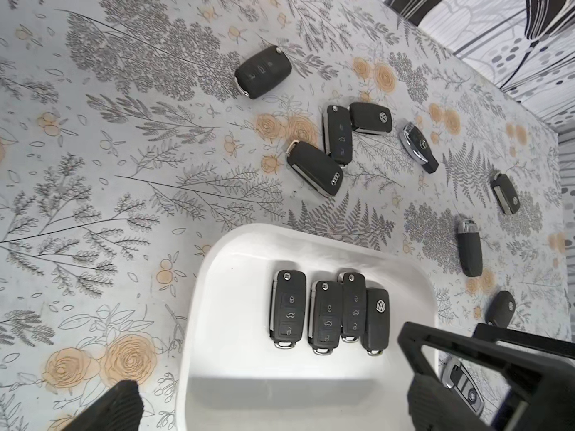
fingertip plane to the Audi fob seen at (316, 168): 23.5 centimeters
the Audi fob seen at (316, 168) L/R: Right
